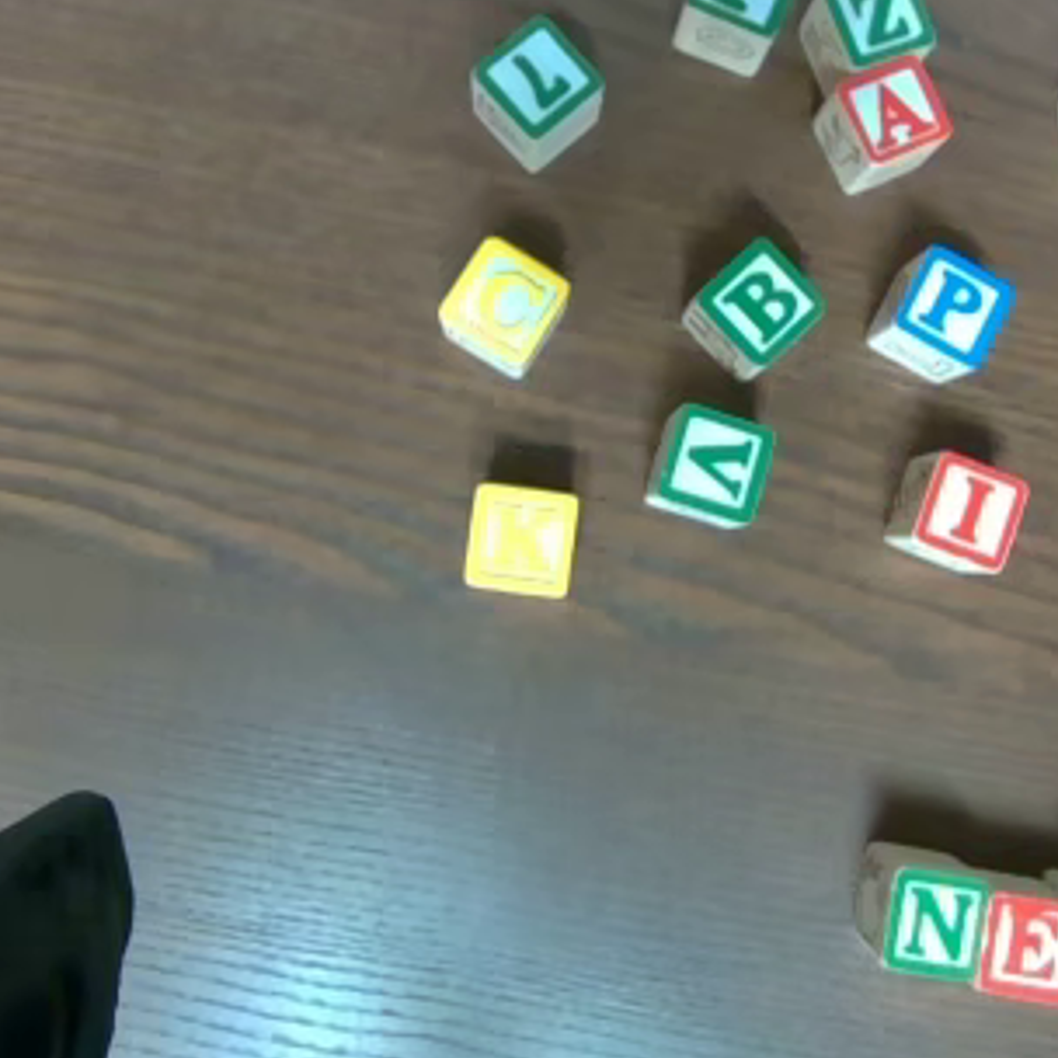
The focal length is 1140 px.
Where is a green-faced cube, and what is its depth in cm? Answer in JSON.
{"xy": [541, 88], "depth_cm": 34.3}
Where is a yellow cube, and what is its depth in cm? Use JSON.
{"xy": [509, 297], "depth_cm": 33.7}
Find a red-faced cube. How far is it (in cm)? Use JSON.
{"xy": [958, 513], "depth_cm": 34.4}
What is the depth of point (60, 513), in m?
0.349
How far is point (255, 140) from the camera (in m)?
0.365
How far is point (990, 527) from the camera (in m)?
0.344
